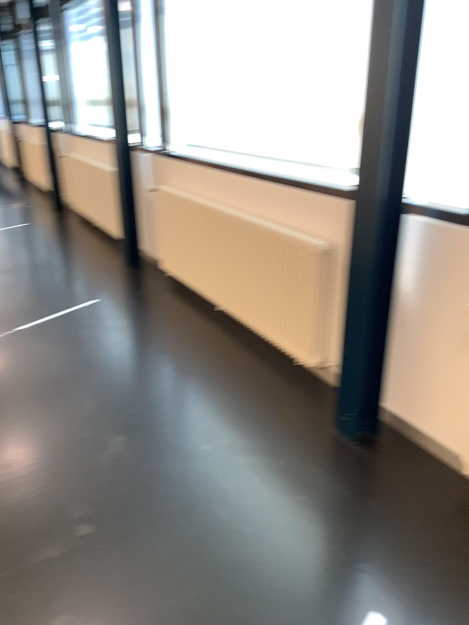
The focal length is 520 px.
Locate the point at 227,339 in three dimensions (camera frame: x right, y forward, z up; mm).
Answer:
(-44, 3617, -235)

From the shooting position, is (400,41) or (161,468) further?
(161,468)

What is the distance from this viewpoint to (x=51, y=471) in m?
2.34

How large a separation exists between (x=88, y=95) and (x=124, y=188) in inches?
37.8

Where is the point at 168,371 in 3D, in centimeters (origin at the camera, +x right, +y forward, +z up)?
(-40, 321, -41)

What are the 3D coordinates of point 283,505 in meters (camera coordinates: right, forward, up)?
(0.21, 2.14, -0.82)

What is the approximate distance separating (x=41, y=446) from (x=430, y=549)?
1.77 m

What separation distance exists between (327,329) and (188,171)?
6.59ft

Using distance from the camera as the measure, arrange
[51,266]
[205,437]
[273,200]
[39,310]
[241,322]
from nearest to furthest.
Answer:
[205,437] → [273,200] → [241,322] → [39,310] → [51,266]

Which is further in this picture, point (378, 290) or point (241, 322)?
point (241, 322)

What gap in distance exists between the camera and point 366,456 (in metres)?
2.44

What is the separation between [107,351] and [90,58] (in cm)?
280

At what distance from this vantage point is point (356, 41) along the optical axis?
6.43 ft

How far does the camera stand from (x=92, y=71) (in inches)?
182

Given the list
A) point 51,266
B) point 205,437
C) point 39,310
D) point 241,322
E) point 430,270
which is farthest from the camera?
point 51,266

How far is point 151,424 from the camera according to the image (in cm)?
268

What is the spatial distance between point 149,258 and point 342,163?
2705mm

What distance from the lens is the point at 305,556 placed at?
1.90m

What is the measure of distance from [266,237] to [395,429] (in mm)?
1231

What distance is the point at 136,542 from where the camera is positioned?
1.96 meters

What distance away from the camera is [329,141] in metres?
2.08

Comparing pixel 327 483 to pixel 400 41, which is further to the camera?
pixel 327 483

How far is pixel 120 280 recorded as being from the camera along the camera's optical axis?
4.68 m
